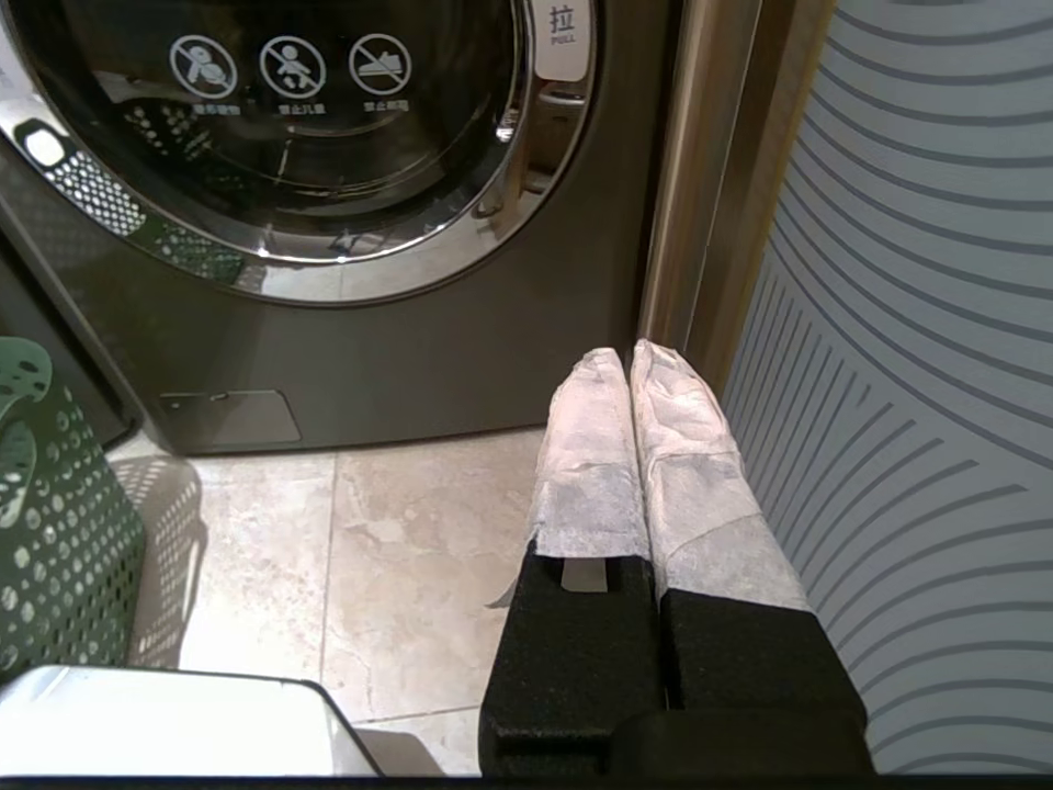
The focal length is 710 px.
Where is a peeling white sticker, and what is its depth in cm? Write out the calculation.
Pixel: (563, 47)
Opposite edges: (535, 41), (590, 41)
Size in pixels = 590 - 535 = 55 px
Real size ≈ 4.9 cm
Distance from the camera = focal length * real size / size in pixels = 710 * 4.9 / 55 = 63.3 cm
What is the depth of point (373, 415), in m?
0.980
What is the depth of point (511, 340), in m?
0.913
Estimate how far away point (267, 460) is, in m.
1.025
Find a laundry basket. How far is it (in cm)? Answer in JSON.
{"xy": [2, 525], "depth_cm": 61.0}
